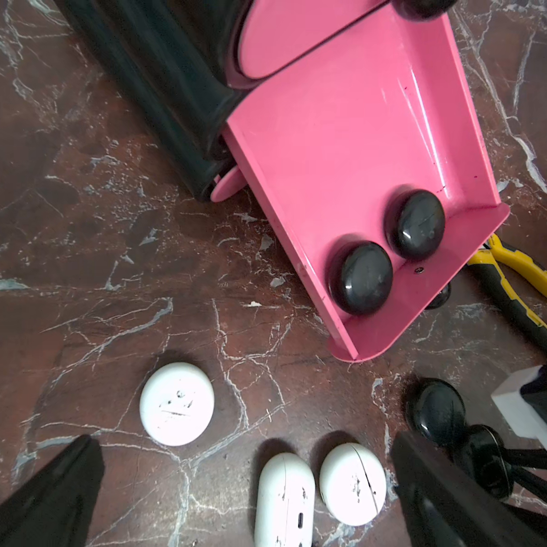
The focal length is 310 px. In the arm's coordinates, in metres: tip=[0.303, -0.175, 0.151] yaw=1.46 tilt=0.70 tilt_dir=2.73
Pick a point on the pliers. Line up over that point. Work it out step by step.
Pliers: at (494, 253)
Going straight down, the gripper lands at: (204, 387)
Gap right in the image ≈ 0.268 m
Gap up in the image ≈ 0.102 m
Image right, in the arm's axes = (cos(yaw), sin(yaw)) = (cos(1.46), sin(1.46)) = (0.111, 0.994)
Image up, in the arm's axes = (-sin(yaw), cos(yaw)) = (-0.994, 0.111)
Move = gap right * image right + gap up * image up = 0.268 * (0.111, 0.994) + 0.102 * (-0.994, 0.111) = (-0.072, 0.278) m
New position = tip + move = (0.303, -0.175) + (-0.072, 0.278) = (0.231, 0.103) m
Length of the move = sqrt((-0.072)^2 + 0.278^2) = 0.287 m
Lined up before the move (within 0.02 m)? 0.287 >= 0.02, so no
